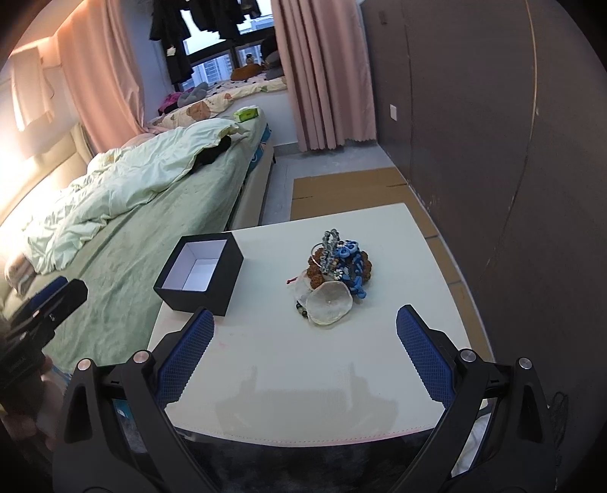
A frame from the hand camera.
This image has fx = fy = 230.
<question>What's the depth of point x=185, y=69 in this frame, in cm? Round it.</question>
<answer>158 cm</answer>
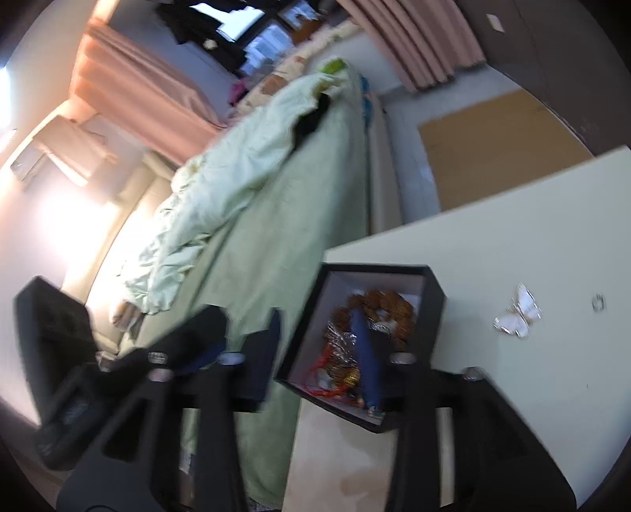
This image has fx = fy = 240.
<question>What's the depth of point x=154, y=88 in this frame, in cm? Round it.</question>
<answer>128 cm</answer>
